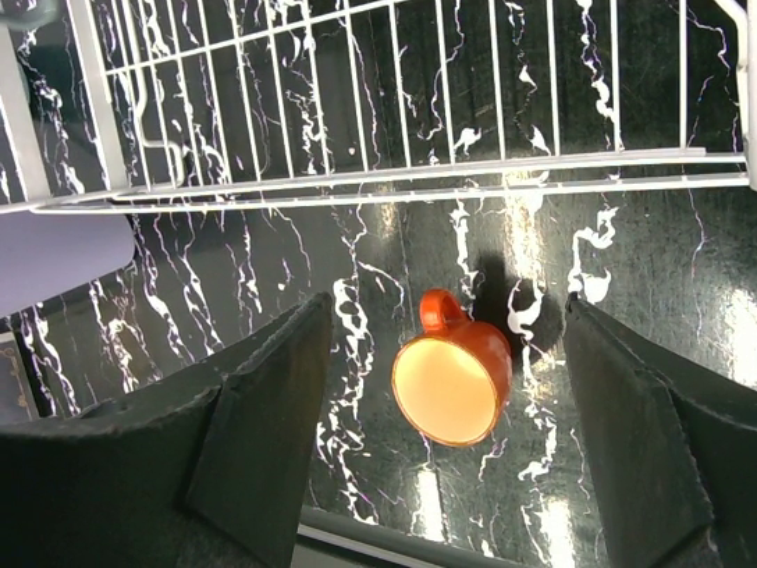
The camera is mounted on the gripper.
Prompt: The orange cup located at <452, 380> closer than 6.2 cm to the fingertips? Return a boolean.
Response: False

